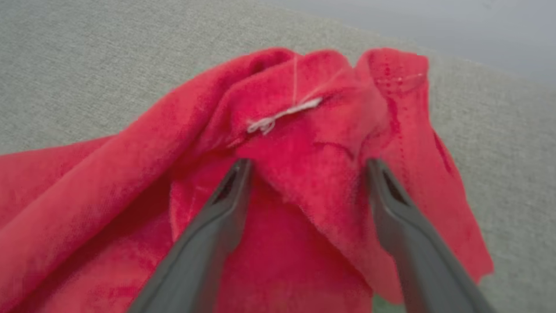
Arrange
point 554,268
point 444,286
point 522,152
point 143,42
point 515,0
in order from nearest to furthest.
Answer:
point 444,286
point 554,268
point 522,152
point 143,42
point 515,0

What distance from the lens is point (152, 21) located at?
0.20 meters

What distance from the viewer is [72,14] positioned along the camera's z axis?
0.20 metres

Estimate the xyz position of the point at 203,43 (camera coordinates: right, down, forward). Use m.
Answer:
(-0.047, -0.072, 0.183)

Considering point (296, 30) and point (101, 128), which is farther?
point (296, 30)

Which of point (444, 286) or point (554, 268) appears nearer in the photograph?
point (444, 286)

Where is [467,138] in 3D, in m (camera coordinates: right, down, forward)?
(0.103, -0.010, 0.145)

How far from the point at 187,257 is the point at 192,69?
130 millimetres

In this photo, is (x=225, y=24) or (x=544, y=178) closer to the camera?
(x=544, y=178)

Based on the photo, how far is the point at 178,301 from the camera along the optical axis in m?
0.06

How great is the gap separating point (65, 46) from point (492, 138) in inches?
10.34

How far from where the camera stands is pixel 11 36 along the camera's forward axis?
19.2 cm

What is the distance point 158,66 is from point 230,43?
1.79 inches

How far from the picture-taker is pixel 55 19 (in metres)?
0.20

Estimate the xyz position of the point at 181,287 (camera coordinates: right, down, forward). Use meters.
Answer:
(-0.021, 0.029, 0.065)

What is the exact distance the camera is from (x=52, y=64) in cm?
17.8

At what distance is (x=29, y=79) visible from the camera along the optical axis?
173 mm

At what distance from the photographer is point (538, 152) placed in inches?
5.53

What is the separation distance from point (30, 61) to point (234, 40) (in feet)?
0.41

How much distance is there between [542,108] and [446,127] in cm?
6.0

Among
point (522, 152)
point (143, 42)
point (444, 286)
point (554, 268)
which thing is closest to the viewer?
point (444, 286)

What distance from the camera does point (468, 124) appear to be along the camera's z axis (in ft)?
0.49

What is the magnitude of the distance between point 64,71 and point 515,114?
269 mm
